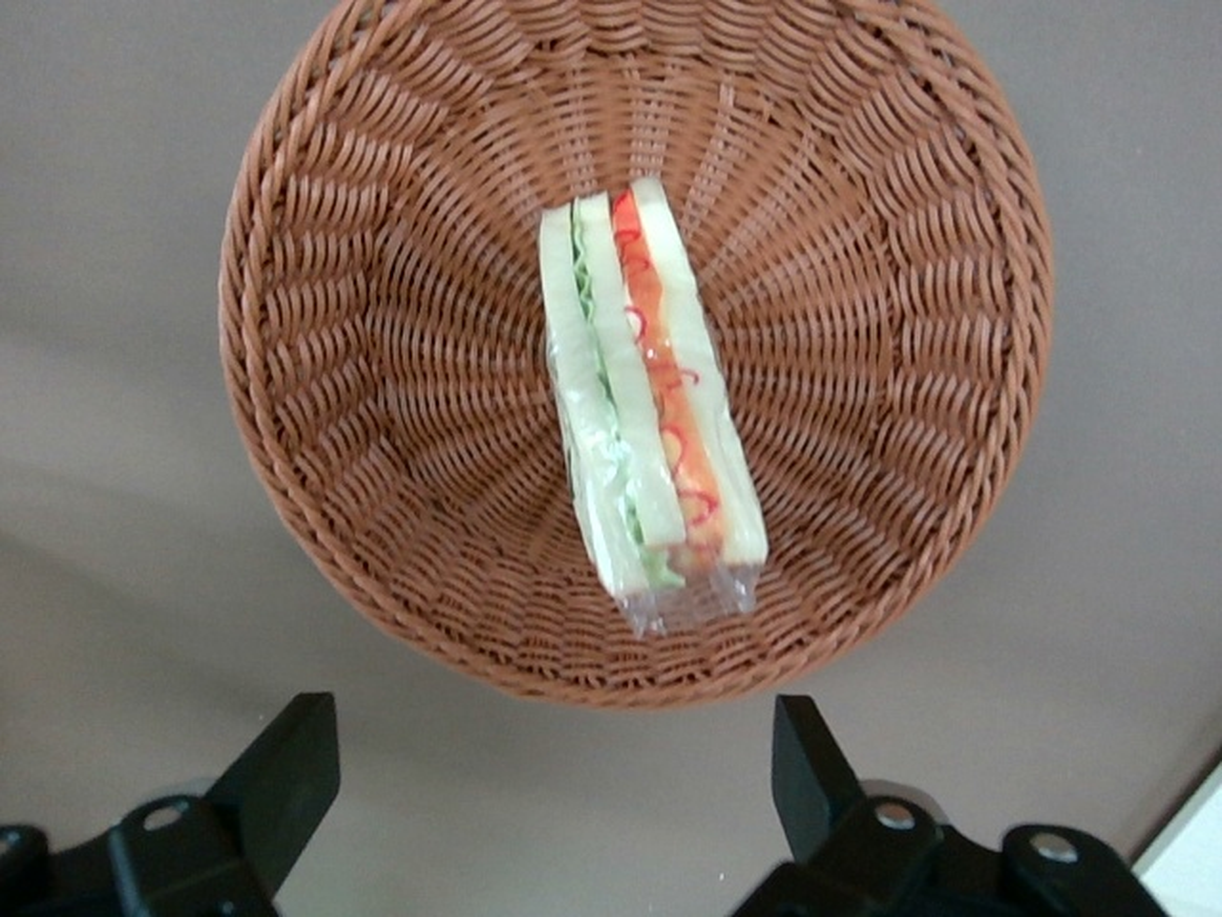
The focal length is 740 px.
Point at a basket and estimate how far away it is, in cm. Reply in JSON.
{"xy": [382, 381], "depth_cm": 31.6}
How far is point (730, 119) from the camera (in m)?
0.27
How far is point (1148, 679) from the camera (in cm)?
36.3
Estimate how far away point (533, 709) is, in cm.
38.9
